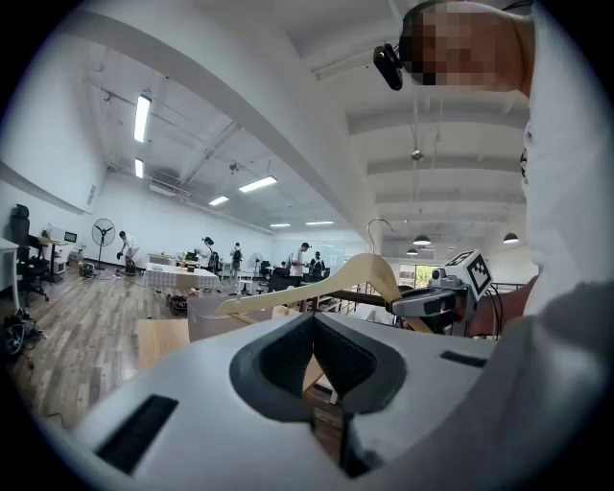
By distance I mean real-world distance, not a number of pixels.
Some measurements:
The estimated distance from pixel (244,175) to pixel (404,127) is 4.25 m.
Pixel (285,148) has a depth from the camera of 1.09 m.
In the comparison between pixel (307,227) and pixel (244,175), the closer to the camera is pixel (244,175).
In this image, the depth of pixel (340,155) is roughly 1.89 m.
In this image, the depth of pixel (404,127) is roughly 1.92 m.
Comparing pixel (240,144) and pixel (397,202), the more distant object is pixel (397,202).
The 3D distance between pixel (285,148) and pixel (240,144) comes to 2.58 m.
